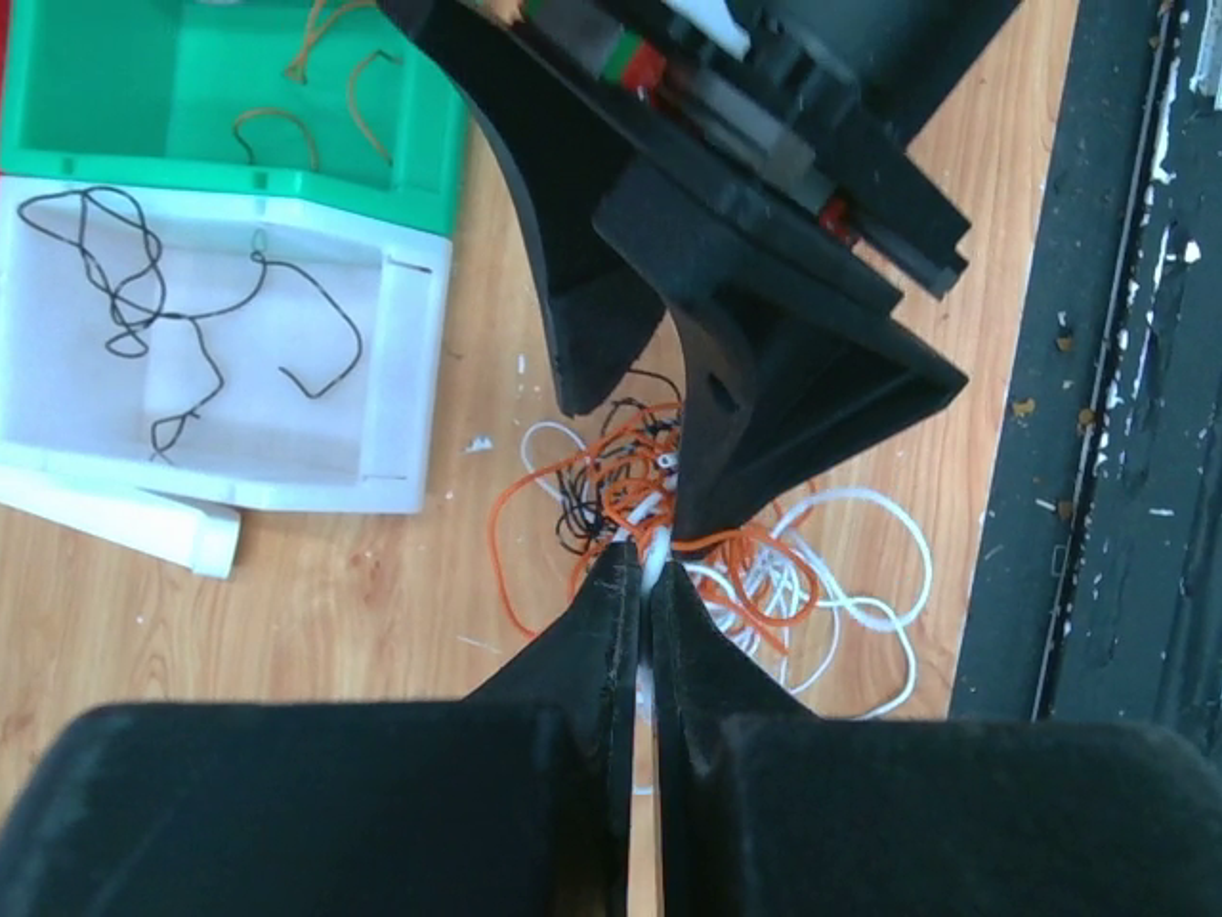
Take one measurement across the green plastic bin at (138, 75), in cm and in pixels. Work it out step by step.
Physical size ≈ 18.6 cm
Opposite edges: (8, 65), (464, 130)
Apparent size = √((464 − 8)² + (130 − 65)²) = 461 px
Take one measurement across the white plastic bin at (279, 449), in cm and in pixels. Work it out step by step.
Physical size ≈ 11.9 cm
Opposite edges: (198, 498), (225, 195)
Apparent size = √((225 − 198)² + (498 − 195)²) = 304 px
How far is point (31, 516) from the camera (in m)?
0.433
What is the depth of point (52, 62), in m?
0.343
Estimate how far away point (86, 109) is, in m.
0.361
